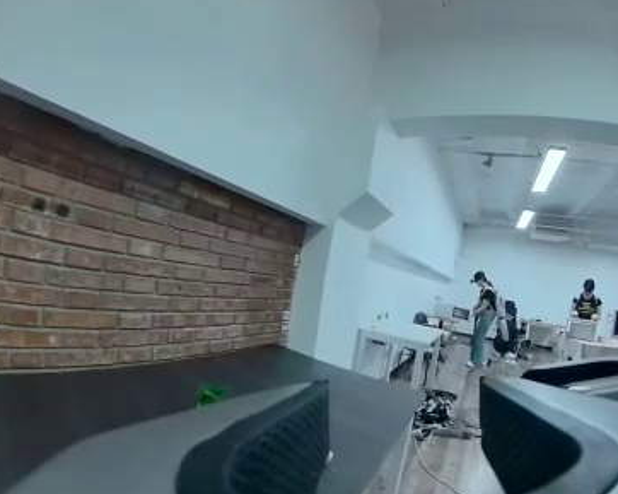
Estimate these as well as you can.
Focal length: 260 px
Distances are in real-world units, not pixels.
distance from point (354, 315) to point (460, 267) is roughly 4.221 m
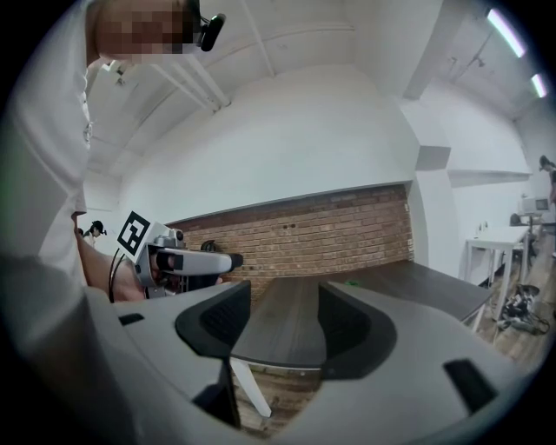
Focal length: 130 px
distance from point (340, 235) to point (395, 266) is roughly 0.524 m
